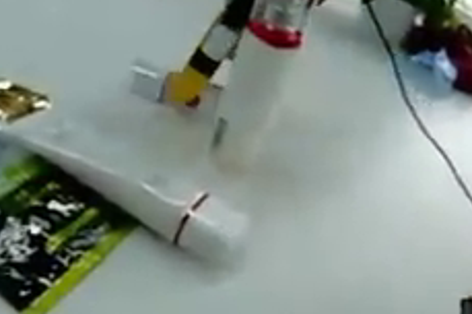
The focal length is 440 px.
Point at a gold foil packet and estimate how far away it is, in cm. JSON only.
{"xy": [5, 100], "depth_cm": 36.0}
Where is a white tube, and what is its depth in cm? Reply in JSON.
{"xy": [174, 207], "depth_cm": 27.7}
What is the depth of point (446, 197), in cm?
45.3
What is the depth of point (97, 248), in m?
0.259
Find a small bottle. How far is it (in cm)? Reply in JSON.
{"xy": [275, 32], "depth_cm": 32.3}
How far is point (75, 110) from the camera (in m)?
0.384
